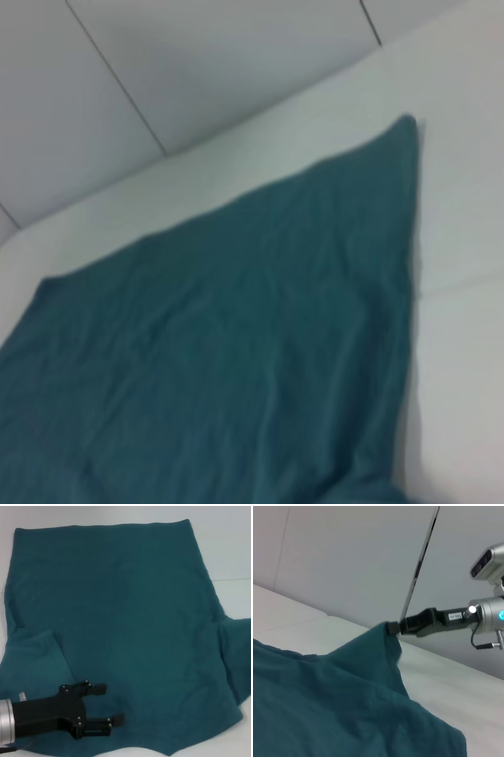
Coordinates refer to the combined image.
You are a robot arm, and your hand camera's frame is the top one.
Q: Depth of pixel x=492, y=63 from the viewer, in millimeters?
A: 663 mm
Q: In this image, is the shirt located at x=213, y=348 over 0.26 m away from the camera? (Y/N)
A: Y
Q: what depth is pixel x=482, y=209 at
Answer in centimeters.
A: 46.1 cm
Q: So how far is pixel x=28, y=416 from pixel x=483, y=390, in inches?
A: 16.2 in
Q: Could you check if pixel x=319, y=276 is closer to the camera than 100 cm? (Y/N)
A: Y
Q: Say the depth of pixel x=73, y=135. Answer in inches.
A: 43.4 in
